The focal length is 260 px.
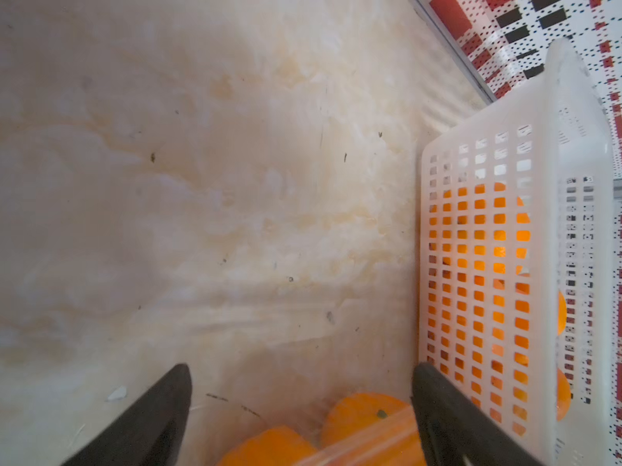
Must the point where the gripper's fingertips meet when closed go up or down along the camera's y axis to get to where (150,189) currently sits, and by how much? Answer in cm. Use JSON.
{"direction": "up", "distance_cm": 6.8}

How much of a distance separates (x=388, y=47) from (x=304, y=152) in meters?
0.13

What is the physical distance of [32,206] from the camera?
94mm

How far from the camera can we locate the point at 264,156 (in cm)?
15.5

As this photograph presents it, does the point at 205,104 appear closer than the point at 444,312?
Yes

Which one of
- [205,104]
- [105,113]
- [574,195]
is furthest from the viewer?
[574,195]

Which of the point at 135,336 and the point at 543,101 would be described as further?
the point at 543,101

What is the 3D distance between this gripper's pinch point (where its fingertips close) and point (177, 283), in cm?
7.4

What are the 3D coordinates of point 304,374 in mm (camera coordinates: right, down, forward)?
(-4, 89, 177)

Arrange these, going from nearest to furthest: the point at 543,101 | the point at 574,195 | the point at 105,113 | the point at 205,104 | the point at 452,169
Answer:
the point at 105,113
the point at 205,104
the point at 543,101
the point at 452,169
the point at 574,195

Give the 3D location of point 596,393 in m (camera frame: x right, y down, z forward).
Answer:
(0.317, 0.167, 0.306)

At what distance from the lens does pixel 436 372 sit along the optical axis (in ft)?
0.29

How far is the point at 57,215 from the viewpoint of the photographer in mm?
99

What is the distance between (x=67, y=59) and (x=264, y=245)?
0.11m

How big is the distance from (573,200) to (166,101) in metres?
0.44

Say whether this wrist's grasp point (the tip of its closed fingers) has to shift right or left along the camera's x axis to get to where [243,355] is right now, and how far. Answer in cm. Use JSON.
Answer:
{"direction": "left", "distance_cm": 3.5}

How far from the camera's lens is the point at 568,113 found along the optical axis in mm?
242

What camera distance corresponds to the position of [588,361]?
315 mm

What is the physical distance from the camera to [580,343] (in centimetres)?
31.6

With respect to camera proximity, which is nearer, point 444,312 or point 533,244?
point 533,244

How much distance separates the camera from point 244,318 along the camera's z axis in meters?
0.15

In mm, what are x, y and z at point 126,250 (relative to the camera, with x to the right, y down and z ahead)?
(-82, 7, 113)

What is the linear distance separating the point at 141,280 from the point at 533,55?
0.51 meters

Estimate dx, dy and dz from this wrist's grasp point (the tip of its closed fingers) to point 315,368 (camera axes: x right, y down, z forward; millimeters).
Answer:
(7, 38, 87)

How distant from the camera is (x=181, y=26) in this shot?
0.12 m

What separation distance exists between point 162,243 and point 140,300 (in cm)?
2.6

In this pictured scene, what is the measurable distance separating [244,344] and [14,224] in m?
0.11
